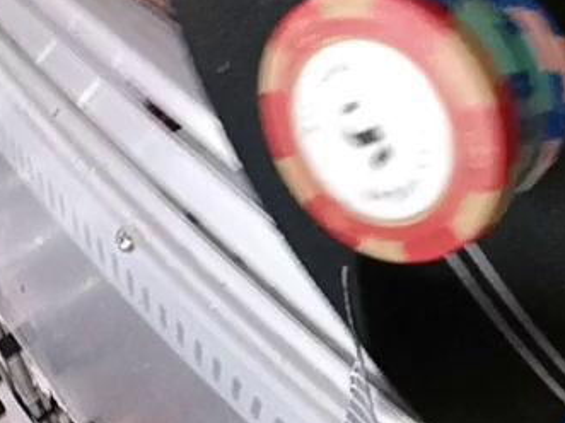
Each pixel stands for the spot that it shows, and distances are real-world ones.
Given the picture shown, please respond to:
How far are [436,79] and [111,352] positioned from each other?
300mm

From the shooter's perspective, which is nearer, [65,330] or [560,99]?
[560,99]

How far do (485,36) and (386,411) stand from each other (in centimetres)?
11.9

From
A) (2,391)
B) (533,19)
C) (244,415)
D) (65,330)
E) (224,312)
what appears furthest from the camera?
(2,391)

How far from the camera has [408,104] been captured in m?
0.070

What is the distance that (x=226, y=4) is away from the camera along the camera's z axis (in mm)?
126

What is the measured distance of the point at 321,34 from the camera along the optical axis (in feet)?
0.247

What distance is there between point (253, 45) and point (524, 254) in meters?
0.073

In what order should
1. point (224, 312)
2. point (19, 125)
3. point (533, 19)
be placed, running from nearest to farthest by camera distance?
point (533, 19)
point (224, 312)
point (19, 125)

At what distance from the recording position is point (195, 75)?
15.2 centimetres

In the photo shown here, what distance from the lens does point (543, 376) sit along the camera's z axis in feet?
0.350

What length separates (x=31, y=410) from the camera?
2.391 feet

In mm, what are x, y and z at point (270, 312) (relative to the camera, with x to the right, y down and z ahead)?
(-4, 31, 175)

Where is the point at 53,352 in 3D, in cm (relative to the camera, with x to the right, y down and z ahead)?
(-20.2, 11.6, 47.0)

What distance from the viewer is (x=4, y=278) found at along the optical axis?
0.487 m

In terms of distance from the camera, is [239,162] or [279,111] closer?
[279,111]

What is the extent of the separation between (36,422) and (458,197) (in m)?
0.842

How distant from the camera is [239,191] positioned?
0.159 meters

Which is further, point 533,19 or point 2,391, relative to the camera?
point 2,391

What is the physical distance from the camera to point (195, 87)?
0.504ft

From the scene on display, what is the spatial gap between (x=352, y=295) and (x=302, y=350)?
4.1cm

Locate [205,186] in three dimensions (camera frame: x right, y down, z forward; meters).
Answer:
(-0.022, -0.007, 0.169)

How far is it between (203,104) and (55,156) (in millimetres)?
119
